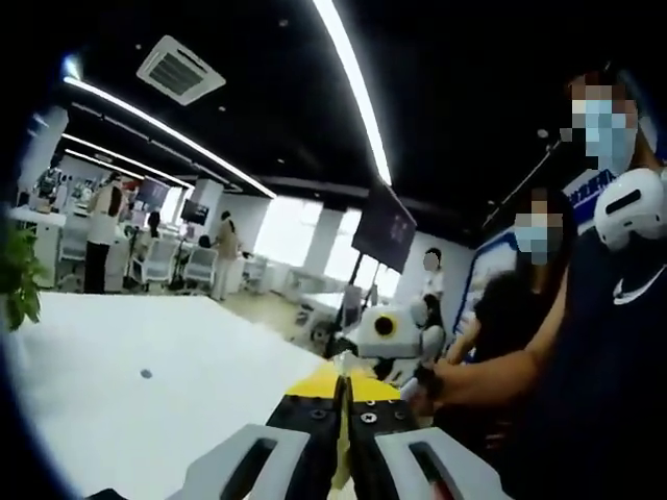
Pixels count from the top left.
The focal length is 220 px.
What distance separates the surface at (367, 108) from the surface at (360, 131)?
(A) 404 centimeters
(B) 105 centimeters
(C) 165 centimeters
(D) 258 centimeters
B
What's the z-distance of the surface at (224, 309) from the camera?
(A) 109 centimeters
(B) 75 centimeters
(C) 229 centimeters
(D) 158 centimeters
A
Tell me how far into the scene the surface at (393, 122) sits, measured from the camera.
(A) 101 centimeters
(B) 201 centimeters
B
